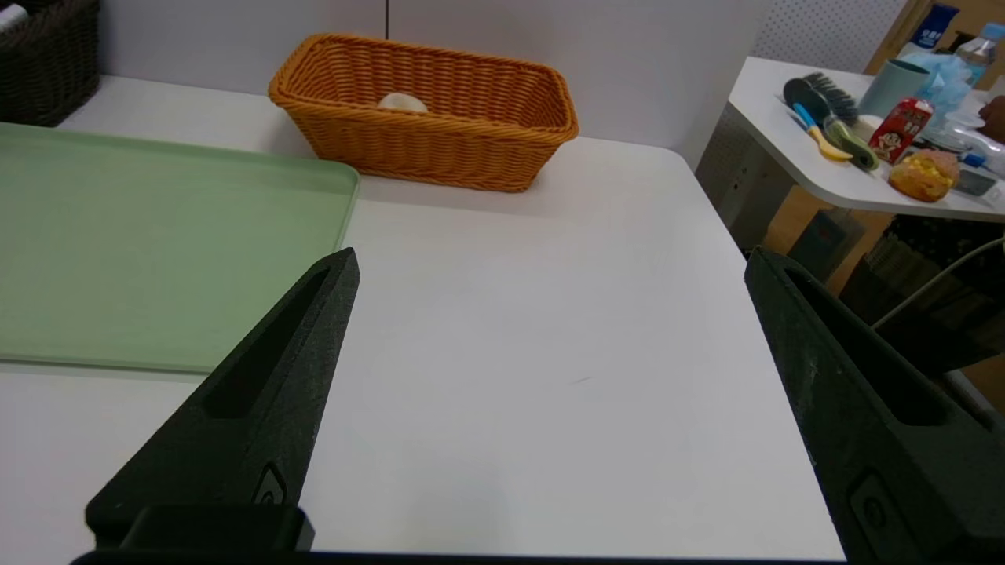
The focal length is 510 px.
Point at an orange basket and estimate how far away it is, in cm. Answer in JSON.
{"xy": [440, 141], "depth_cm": 48.2}
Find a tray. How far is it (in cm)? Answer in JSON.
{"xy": [158, 236], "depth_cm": 40.7}
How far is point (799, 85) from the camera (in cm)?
89.2
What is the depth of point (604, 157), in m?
0.65
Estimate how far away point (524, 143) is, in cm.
47.9
